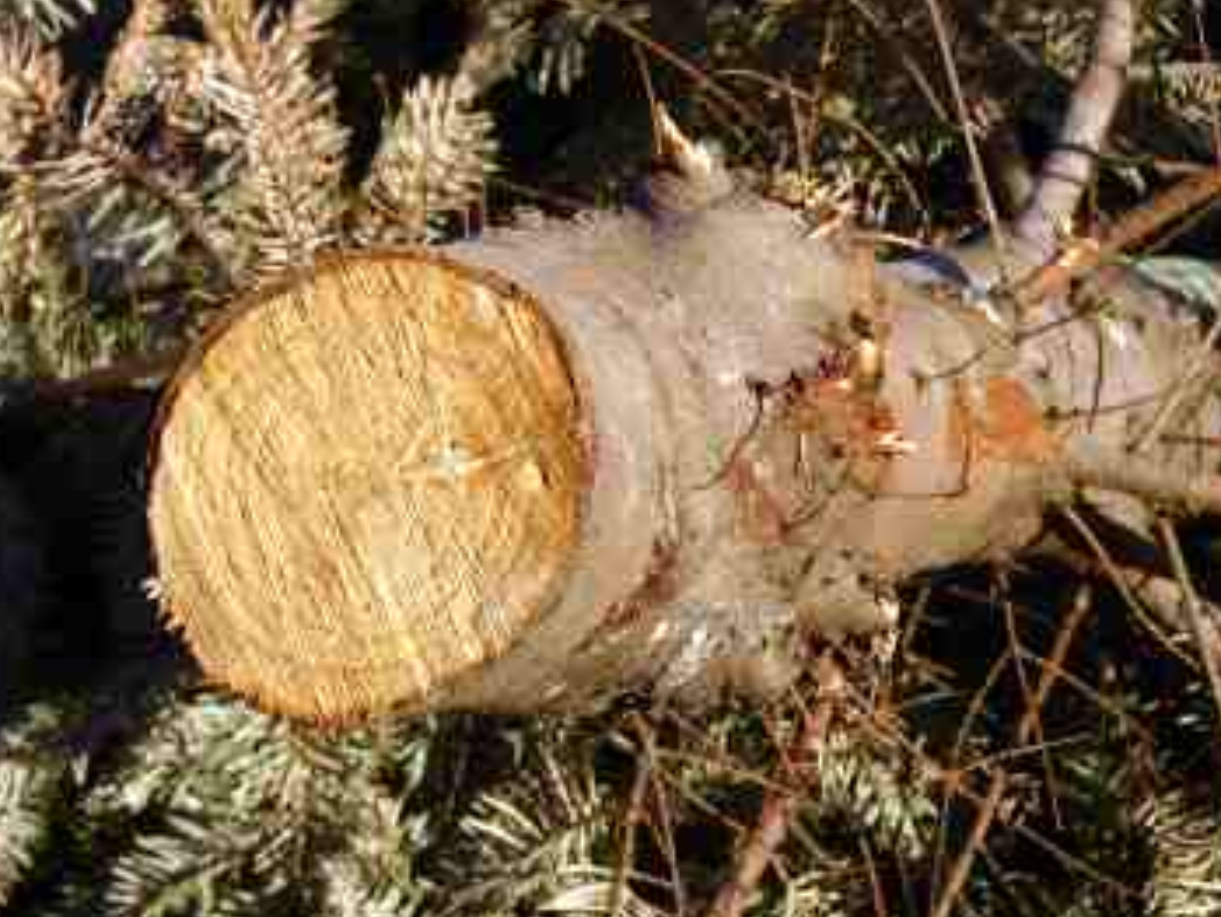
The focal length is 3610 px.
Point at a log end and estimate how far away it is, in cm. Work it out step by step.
Pixel: (369, 484)
Edge pixels: (239, 691), (495, 281)
Apparent span = √((495 - 239)² + (691 - 281)²) = 483 px
Physical span ≈ 12.4 cm
Distance = focal length × physical span / apparent span = 3610 × 12.4 / 483 = 92.7 cm
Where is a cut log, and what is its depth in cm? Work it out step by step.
Pixel: (613, 453)
Edge pixels: (152, 516), (1212, 369)
Apparent span = √((1212 - 152)² + (516 - 369)²) = 1070 px
Physical span ≈ 28.0 cm
Distance = focal length × physical span / apparent span = 3610 × 28.0 / 1070 = 94.5 cm
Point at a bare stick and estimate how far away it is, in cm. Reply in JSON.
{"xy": [1110, 26], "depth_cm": 118.4}
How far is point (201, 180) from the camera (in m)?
1.210
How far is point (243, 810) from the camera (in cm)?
124.5
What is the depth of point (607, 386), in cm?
92.6
